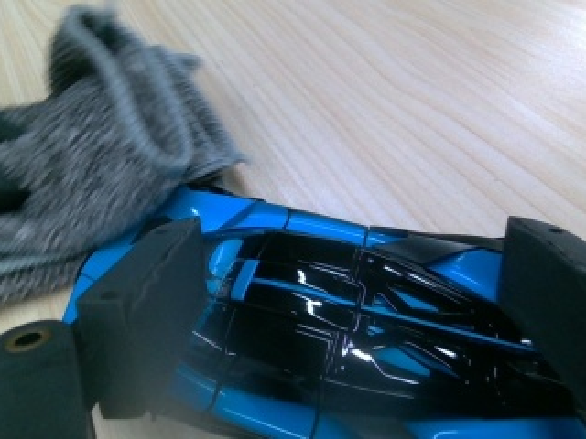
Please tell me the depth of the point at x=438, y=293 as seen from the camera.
approximately 9.7 cm
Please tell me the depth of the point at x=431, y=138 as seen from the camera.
approximately 16.5 cm
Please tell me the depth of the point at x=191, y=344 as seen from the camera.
approximately 9.2 cm
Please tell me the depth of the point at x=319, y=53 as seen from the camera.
approximately 20.9 cm
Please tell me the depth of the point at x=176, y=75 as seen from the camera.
approximately 15.1 cm
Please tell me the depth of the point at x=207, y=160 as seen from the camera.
approximately 13.9 cm
